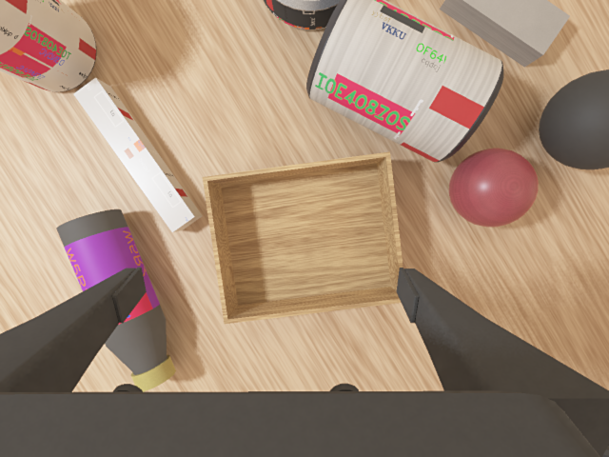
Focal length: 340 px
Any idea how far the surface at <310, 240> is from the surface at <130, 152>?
Around 15 cm.
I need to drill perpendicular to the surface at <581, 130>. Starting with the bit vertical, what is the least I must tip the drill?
Around 53 deg.
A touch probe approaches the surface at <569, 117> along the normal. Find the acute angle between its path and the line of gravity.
Around 63 deg.
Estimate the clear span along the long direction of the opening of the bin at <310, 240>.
Around 13 cm.
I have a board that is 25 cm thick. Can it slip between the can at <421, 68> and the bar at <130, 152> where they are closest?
No.
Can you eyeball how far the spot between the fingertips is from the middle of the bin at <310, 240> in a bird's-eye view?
Around 1 cm.
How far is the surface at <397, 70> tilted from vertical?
Around 73 deg.
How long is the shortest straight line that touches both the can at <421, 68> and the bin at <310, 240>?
Around 1 cm.
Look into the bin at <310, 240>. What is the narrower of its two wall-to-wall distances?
Around 10 cm.
